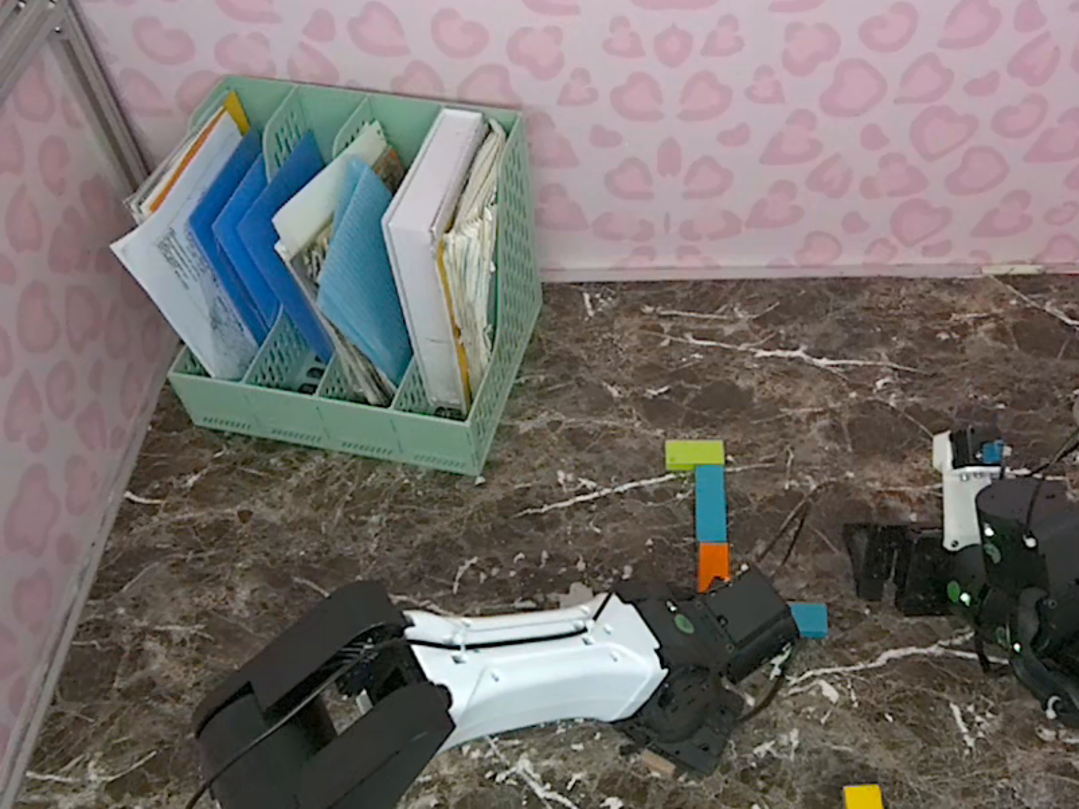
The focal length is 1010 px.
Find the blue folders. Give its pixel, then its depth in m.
(234, 231), 0.980 m
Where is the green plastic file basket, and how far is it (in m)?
(344, 269), 0.925 m
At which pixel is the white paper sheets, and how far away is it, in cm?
(163, 251), 94.8 cm
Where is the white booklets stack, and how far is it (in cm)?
(438, 217), 90.7 cm
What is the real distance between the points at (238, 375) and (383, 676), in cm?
61.0
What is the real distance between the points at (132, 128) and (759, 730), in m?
0.895
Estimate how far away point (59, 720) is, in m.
0.897
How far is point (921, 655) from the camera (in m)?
0.926
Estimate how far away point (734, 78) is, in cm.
107.4
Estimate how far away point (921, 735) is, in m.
0.877
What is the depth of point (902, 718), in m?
0.888
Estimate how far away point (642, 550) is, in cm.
99.8
